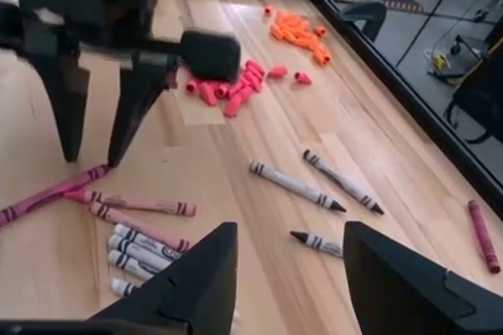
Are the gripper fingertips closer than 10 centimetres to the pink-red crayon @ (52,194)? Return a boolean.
False
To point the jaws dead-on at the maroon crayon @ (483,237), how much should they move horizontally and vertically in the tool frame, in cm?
Right by 20.1 centimetres, down by 13.8 centimetres
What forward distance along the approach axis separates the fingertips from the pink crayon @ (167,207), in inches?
6.7 inches
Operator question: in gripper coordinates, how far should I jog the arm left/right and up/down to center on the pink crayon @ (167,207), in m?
Left by 0.078 metres, down by 0.077 metres
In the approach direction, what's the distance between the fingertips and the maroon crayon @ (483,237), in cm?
22.9 centimetres
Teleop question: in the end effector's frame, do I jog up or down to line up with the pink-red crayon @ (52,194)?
Down
